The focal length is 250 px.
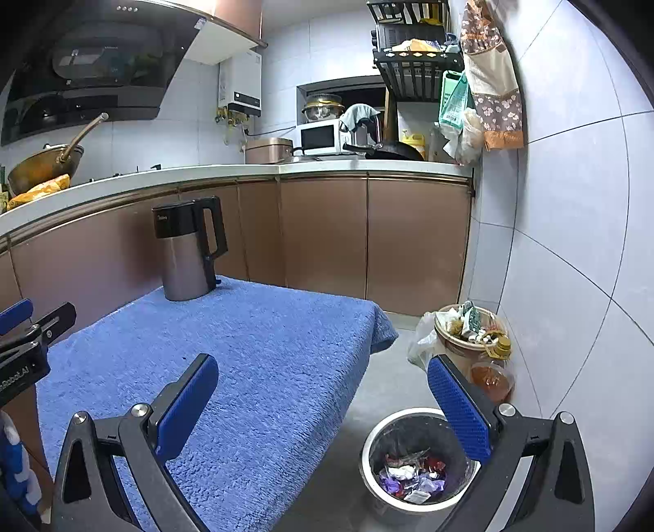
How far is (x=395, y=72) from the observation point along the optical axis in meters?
0.86

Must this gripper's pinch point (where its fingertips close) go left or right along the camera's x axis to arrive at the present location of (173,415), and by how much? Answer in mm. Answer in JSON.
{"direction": "left", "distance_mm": 53}

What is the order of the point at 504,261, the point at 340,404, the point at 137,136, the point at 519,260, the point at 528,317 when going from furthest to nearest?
the point at 137,136, the point at 504,261, the point at 519,260, the point at 528,317, the point at 340,404

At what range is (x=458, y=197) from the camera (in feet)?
2.95

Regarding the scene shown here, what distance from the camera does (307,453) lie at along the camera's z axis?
233mm

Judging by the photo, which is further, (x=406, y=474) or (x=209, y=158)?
(x=209, y=158)

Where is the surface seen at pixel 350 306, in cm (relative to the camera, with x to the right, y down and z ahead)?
(5.5, 4.6, 51.3)

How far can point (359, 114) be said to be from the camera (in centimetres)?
116.2

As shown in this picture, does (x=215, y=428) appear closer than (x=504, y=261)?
Yes

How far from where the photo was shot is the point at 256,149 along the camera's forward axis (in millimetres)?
1411

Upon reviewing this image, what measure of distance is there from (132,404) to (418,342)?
957 millimetres

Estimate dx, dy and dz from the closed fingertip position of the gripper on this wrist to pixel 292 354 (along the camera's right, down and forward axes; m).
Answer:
(-0.048, 0.072, 0.248)

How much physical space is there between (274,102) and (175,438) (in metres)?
2.06

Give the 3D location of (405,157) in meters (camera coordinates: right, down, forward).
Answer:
(0.370, -0.569, 0.988)

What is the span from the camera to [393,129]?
4.340 feet

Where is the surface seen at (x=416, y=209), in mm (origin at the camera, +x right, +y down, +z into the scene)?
(400, -317, 992)

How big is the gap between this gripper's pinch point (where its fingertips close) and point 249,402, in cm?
21.3

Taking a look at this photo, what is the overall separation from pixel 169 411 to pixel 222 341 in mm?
368

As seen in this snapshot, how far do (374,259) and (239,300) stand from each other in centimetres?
75.0

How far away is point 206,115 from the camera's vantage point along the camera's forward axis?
1224mm

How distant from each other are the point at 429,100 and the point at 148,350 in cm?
177.3

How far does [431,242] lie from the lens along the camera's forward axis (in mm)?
1018

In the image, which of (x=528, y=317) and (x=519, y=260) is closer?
(x=528, y=317)

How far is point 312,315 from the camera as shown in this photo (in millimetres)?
489

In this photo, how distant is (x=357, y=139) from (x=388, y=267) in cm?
83.0

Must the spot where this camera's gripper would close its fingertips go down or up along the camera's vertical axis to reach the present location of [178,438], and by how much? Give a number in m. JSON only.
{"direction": "down", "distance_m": 0.018}

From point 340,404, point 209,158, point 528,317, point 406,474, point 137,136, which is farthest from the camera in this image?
point 209,158
